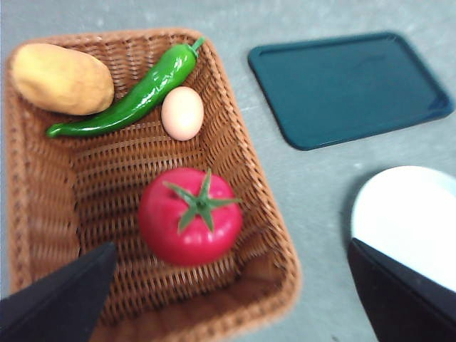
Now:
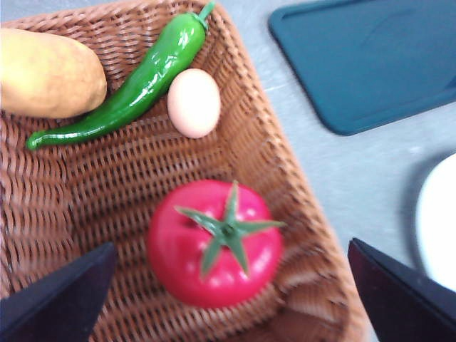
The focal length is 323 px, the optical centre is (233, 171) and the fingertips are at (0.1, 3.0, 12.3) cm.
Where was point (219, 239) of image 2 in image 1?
[194, 209]
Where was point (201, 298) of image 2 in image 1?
[177, 252]
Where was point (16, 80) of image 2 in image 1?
[50, 81]
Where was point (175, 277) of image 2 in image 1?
[158, 234]
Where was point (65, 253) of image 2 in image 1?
[69, 222]
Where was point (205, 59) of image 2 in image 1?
[194, 80]
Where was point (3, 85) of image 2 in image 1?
[38, 84]
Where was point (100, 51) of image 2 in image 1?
[110, 67]
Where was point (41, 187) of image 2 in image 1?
[54, 168]
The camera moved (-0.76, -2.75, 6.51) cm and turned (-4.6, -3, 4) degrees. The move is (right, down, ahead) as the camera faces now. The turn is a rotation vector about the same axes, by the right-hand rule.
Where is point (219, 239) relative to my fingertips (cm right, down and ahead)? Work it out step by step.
Same point in image 1: (194, 209)
Lens distortion: small
Without the rotation = (194, 209) rotated by (4.6, 3, -4) degrees = (213, 185)
Shift in y = 185 - 239 = -54 px
Pixels from centre = 185 - 171 = 14 px
Depth = (focal length * move down - pixels from centre * move ahead) / shift = (323 * (-2.75) - 14 * 6.51) / (-54) = (-888.25 - 91.14) / (-54) = -979.39 / (-54) = 18.1 cm
Right of the camera = (x - centre x) * depth / focal length = (219 - 233) * 18.1 / 323 = -0.8 cm
Down from the camera = (y - centre y) * depth / focal length = (239 - 171) * 18.1 / 323 = 3.8 cm
From the fingertips = (right, down, depth) - fingertips = (-0.8, 3.8, 18.1) - (0.1, 3.0, 12.3) = (-0.9, 0.8, 5.8) cm
Between the fingers? no
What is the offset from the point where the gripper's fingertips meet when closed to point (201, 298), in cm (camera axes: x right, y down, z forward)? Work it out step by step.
Same point in image 1: (177, 252)
Lens distortion: small
Without the rotation = (177, 252) rotated by (4.6, 3, -4) degrees = (200, 227)
Shift in y = 227 - 298 = -71 px
Pixels from centre = 227 - 171 = 56 px
Depth = (focal length * move down - pixels from centre * move ahead) / shift = (323 * (-2.75) - 56 * 6.51) / (-71) = (-888.25 - 364.56) / (-71) = -1252.81 / (-71) = 17.6 cm
Right of the camera = (x - centre x) * depth / focal length = (201 - 233) * 17.6 / 323 = -1.7 cm
Down from the camera = (y - centre y) * depth / focal length = (298 - 171) * 17.6 / 323 = 6.9 cm
From the fingertips = (right, down, depth) - fingertips = (-1.7, 6.9, 17.6) - (0.1, 3.0, 12.3) = (-1.8, 3.9, 5.3) cm
Between the fingers? no
